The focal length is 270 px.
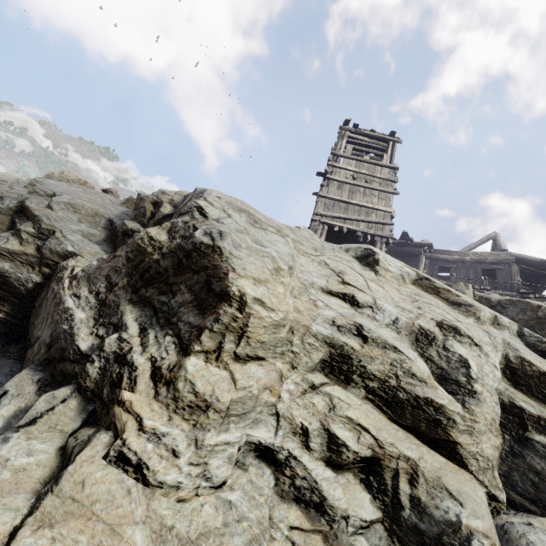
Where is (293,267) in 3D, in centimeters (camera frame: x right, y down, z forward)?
(26, -7, 351)

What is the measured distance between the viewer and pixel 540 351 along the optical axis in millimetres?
4449

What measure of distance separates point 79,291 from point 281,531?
3.56 metres

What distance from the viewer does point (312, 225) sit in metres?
12.9

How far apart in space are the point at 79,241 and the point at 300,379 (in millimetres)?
4864

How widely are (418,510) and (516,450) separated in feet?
7.49

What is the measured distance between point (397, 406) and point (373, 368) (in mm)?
509

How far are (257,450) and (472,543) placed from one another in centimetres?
201

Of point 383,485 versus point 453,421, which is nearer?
point 383,485

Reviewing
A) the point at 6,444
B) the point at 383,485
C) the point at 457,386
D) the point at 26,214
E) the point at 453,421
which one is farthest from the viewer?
the point at 26,214

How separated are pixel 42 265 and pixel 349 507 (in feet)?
19.5

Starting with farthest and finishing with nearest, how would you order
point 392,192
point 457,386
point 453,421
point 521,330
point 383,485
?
point 392,192 > point 521,330 > point 457,386 > point 453,421 > point 383,485

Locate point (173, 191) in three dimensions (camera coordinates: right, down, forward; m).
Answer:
(-2.21, -1.81, 6.06)

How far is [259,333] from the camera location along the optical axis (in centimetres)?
267

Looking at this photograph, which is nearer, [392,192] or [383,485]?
[383,485]

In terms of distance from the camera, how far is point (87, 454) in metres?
2.00

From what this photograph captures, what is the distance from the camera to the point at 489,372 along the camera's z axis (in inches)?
142

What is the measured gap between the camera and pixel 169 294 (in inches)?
119

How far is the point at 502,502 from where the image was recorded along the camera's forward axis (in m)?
3.09

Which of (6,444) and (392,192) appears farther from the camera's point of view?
(392,192)

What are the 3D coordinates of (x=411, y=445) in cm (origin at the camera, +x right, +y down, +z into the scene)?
(151, 188, 297)

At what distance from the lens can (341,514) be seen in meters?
2.45

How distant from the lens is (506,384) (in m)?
4.05
